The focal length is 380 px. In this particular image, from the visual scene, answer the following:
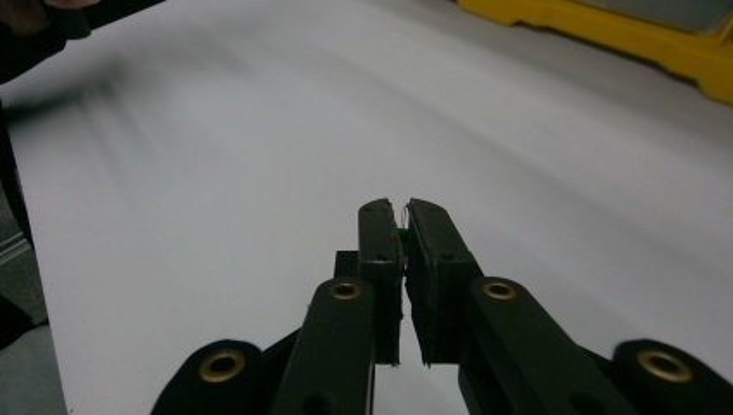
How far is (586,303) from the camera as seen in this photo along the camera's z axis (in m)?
0.158

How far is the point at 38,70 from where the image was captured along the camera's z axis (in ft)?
1.236

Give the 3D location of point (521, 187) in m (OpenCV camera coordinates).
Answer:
(0.083, -0.010, 0.200)

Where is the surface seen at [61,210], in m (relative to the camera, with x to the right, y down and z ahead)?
(-0.200, 0.002, 0.245)

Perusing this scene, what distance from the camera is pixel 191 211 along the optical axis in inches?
8.94

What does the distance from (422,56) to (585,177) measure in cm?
15.6

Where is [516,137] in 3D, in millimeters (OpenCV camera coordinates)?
(90, -42, 224)

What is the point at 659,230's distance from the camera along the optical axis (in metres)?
0.173

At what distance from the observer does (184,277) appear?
20.0 centimetres

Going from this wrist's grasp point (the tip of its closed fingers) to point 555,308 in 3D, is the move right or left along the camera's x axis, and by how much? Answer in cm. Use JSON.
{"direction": "right", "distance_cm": 7.2}

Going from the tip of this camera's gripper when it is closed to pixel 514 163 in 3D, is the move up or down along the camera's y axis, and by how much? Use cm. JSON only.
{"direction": "up", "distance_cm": 3.1}

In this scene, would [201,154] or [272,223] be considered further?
[201,154]

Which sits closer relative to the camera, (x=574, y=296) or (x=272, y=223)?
(x=574, y=296)

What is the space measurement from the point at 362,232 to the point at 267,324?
10.9 cm

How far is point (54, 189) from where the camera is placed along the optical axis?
25.9 centimetres

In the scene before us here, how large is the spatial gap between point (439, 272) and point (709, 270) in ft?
0.512

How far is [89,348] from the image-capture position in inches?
7.15

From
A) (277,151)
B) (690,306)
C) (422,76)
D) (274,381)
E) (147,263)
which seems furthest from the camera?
(422,76)

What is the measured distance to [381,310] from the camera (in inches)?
3.08

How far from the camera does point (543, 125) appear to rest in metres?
0.226

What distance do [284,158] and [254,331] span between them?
11.2 cm

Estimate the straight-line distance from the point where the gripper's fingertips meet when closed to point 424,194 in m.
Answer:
0.099

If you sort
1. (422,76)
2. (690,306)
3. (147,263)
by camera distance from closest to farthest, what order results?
(690,306) < (147,263) < (422,76)

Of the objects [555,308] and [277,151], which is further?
[277,151]

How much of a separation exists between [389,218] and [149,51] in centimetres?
38.1

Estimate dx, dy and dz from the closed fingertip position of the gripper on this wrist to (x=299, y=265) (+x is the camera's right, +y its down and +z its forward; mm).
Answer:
(-43, 23, 80)

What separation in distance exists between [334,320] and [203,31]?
15.88 inches
